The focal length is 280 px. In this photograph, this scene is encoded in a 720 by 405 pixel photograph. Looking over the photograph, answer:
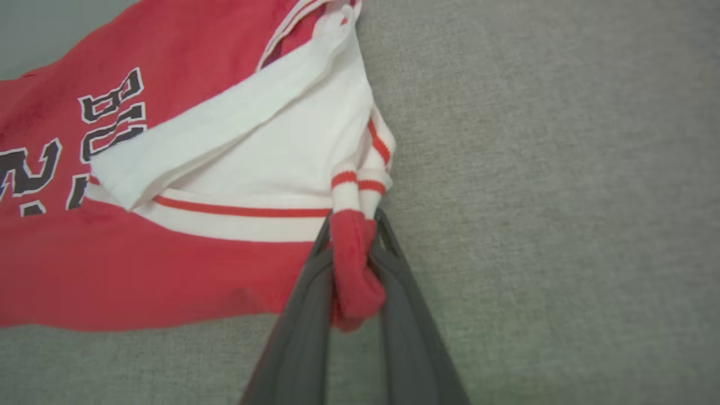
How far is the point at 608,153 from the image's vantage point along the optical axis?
10.8 cm

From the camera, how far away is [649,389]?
0.08 meters

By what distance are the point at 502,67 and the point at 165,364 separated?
0.20 metres

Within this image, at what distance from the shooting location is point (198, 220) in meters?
0.12

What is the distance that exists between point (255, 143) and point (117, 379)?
0.398 ft

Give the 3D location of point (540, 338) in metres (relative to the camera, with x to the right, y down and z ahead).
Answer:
(0.063, 0.048, 0.093)

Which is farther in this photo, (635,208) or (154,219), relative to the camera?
(154,219)

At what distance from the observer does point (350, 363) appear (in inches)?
3.98

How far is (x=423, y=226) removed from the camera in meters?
0.11

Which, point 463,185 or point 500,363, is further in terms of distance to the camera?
point 463,185

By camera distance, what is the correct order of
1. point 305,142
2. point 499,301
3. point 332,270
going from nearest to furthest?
point 332,270
point 499,301
point 305,142

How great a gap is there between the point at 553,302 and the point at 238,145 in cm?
14.1

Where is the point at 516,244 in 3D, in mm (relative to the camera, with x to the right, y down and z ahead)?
(59, 17, 103)

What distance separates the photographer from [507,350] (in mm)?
93

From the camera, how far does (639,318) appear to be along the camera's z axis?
89 mm

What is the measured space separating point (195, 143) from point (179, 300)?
6.8 centimetres

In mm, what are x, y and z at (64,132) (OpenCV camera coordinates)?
(-199, -45, 176)

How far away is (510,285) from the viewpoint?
99 mm

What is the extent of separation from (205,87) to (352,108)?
95 millimetres

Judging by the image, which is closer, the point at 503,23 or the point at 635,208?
the point at 635,208

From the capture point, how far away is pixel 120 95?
0.559 ft

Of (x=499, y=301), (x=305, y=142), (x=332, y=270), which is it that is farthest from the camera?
(x=305, y=142)

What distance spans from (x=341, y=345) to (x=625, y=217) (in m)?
0.12
